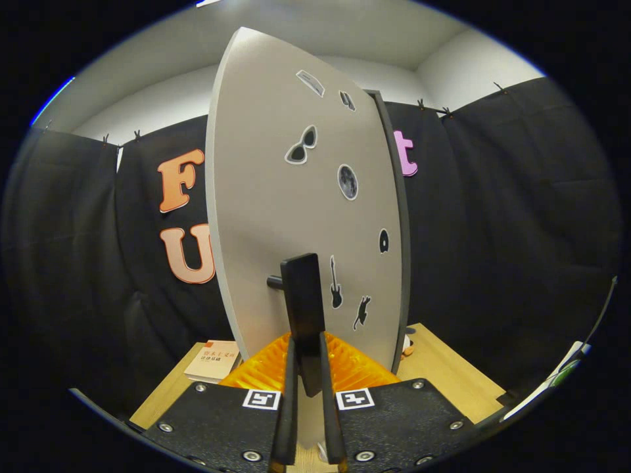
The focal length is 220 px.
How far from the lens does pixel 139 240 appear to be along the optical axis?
2.511ft

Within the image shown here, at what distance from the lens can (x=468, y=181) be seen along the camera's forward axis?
0.853 m

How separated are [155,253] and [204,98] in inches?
37.68

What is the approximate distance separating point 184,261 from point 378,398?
93.4 centimetres

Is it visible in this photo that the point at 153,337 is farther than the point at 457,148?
No

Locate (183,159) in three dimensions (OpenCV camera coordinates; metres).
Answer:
(-0.595, -0.412, 0.787)

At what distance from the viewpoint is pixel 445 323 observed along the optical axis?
89.3 centimetres

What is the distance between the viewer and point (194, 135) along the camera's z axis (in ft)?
2.598

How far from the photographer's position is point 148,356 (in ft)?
2.082

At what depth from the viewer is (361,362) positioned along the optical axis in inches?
3.76

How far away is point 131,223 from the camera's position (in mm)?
760

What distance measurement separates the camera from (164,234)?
0.782 metres

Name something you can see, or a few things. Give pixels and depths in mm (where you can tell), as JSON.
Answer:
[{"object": "book", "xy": [213, 360], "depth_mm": 515}, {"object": "shoe cabinet door", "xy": [275, 184]}, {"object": "dark handle", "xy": [302, 303], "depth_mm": 129}, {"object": "bench", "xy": [447, 374], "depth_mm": 426}]

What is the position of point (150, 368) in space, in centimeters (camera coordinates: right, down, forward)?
(-80.2, 73.1, 60.2)

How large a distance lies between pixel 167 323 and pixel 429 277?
126.7 cm

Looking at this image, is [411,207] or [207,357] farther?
[411,207]

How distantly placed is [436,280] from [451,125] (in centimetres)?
96.3
